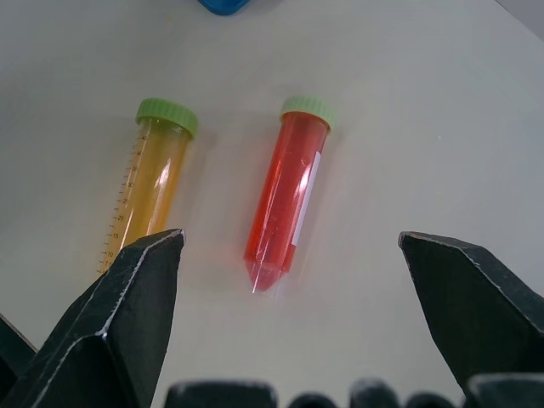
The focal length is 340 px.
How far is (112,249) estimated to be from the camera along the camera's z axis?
189 millimetres

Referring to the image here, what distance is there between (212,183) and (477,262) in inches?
6.36

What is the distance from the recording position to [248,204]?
0.687 ft

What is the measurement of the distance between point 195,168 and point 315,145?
7.5cm

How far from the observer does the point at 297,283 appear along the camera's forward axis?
20.4cm

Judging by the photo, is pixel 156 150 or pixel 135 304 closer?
pixel 135 304

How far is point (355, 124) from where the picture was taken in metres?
0.23

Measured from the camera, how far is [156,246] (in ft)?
0.26

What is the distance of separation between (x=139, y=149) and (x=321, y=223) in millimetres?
118

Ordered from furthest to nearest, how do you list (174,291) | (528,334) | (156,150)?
(156,150) → (174,291) → (528,334)

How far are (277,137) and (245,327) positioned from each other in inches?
4.72

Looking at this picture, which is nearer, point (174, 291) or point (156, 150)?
point (174, 291)

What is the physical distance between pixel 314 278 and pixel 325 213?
4.1 cm

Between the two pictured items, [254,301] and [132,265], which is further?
[254,301]

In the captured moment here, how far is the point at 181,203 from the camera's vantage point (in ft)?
0.67

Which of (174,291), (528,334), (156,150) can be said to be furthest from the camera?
(156,150)

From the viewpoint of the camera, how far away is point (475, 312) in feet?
0.23

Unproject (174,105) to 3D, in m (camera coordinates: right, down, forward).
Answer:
(-0.053, -0.055, 0.189)

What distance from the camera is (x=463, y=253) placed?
0.07 m

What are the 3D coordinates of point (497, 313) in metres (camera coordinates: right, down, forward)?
(0.044, 0.021, 0.063)

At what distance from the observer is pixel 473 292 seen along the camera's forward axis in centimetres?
7.0

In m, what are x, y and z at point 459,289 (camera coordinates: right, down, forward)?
(0.043, 0.019, 0.074)

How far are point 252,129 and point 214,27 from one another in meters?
0.08
